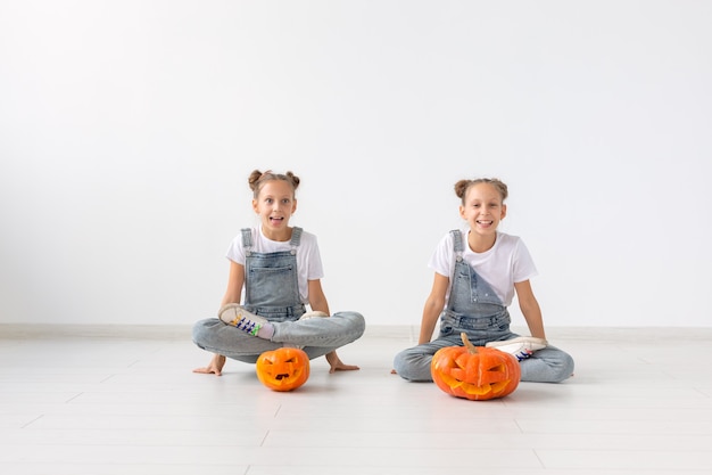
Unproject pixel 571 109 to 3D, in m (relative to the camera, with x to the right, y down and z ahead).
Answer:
(0.89, -0.53, 3.62)

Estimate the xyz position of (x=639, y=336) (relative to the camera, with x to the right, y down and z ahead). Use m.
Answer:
(1.17, 0.41, 3.59)

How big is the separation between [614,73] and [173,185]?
1.90 meters

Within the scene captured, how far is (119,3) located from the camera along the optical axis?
12.1 feet

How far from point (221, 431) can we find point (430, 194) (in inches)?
77.8

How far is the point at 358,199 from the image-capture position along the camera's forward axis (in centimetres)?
365

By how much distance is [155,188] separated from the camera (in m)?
3.69

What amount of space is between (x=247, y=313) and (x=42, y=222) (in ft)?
5.16

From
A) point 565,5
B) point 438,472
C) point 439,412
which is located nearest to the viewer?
point 438,472

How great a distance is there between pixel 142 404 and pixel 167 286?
1.58 metres

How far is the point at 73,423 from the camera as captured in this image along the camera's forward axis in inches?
75.9

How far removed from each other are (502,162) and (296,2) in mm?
1086

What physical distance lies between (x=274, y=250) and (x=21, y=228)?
1.54 m

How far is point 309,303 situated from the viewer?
274 cm

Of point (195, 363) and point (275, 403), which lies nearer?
point (275, 403)

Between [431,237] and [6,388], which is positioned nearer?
[6,388]

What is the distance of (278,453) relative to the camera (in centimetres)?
166

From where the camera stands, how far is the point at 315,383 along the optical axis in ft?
8.11

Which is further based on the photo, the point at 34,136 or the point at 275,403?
the point at 34,136

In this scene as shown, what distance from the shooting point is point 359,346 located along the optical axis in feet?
11.2

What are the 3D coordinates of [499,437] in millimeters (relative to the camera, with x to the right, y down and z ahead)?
(295, 410, 1787)

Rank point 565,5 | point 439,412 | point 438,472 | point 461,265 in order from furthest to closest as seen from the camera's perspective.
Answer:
1. point 565,5
2. point 461,265
3. point 439,412
4. point 438,472

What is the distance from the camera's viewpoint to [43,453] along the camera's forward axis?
1.65 m
